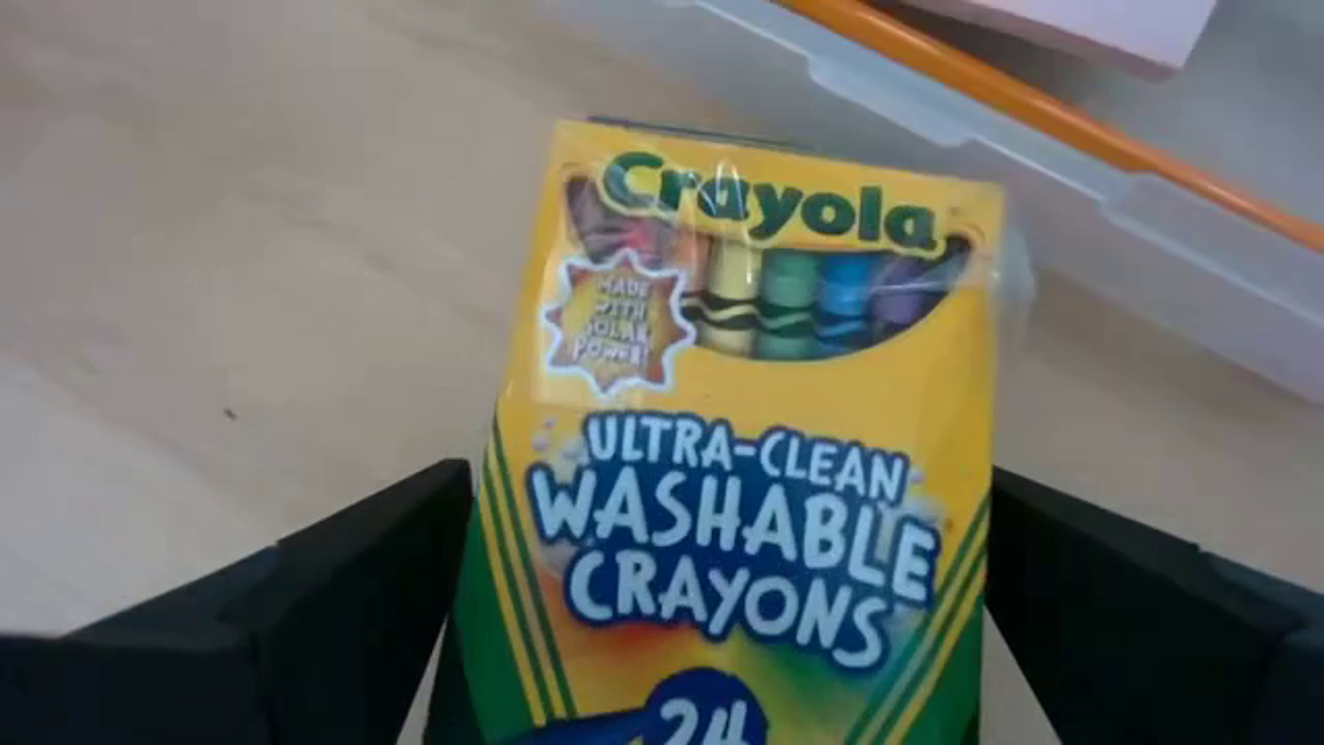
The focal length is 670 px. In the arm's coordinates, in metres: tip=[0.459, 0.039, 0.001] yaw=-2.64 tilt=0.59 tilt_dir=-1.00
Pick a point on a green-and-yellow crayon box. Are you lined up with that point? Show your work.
Green-and-yellow crayon box: at (745, 414)
Going straight down, the gripper lands at: (728, 488)
Error right in the picture ≈ 0.002 m
Error up in the picture ≈ 0.009 m
Picture right, in the arm's axes = (cos(yaw), sin(yaw)) = (cos(-2.64), sin(-2.64)) = (-0.877, -0.481)
Picture up, in the arm's axes = (-sin(yaw), cos(yaw)) = (0.481, -0.877)
Move = error right * picture right + error up * picture up = 0.002 * (-0.877, -0.481) + 0.009 * (0.481, -0.877) = (0.003, -0.009) m
Target = tip + move = (0.459, 0.039) + (0.003, -0.009) = (0.462, 0.030) m
Distance to move = sqrt(0.003^2 + (-0.009)^2) = 0.009 m
Lined up (within 0.02 m)? 0.009 < 0.02, so yes
